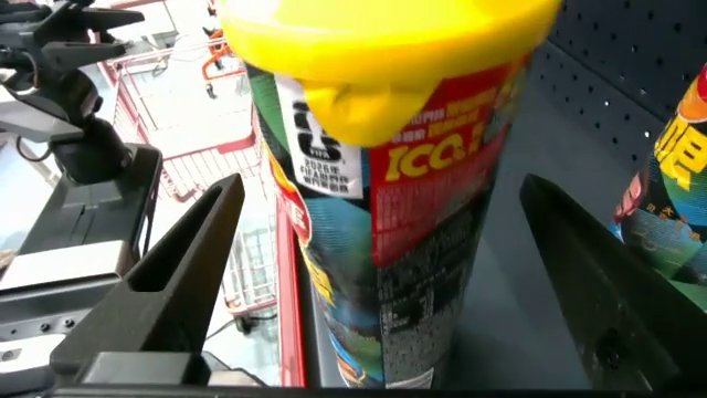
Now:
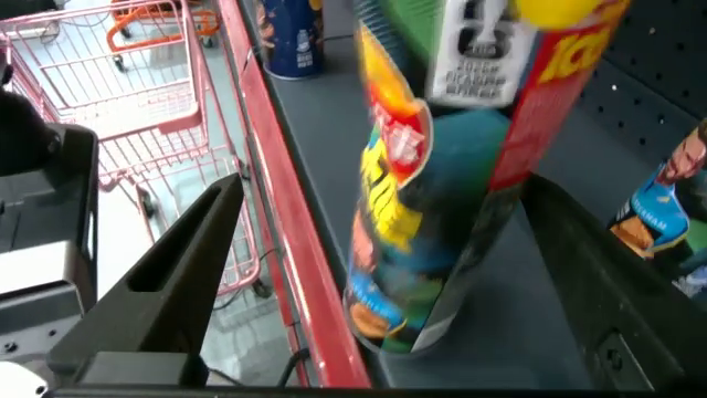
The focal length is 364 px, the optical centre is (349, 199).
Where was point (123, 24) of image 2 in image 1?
[215, 58]
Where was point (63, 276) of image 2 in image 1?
[114, 270]
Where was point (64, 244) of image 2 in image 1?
[120, 243]
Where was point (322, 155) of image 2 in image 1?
hidden
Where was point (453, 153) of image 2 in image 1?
moved
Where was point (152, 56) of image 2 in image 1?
[237, 84]
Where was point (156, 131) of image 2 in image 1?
[215, 151]
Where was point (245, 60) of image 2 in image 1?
hidden
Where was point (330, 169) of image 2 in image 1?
hidden
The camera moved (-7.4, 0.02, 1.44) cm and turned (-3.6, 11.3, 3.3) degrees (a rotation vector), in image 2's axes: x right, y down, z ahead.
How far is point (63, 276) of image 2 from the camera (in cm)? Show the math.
In image 1: (114, 270)
Lens distortion: small
Corrected for the turn = (114, 270) rotated by (3.6, -11.3, -3.3) degrees = (5, 274)
Shift in x = 5 - 63 = -58 px
Pixels from centre = 5 - 349 = -344 px
Depth = (focal length * move right - pixels from centre * move ahead) / shift = (364 * (-7.4) - (-344) * 1.44) / (-58) = (-2693.6 - (-495.36)) / (-58) = -2198.24 / (-58) = 37.9 cm
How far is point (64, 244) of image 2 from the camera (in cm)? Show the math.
In image 1: (120, 243)
Lens distortion: small
Corrected for the turn = (120, 243) rotated by (3.6, -11.3, -3.3) degrees = (9, 243)
Shift in x = 9 - 64 = -55 px
Pixels from centre = 9 - 349 = -340 px
Depth = (focal length * move right - pixels from centre * move ahead) / shift = (364 * (-7.4) - (-340) * 1.44) / (-55) = (-2693.6 - (-489.6)) / (-55) = -2204 / (-55) = 40.1 cm
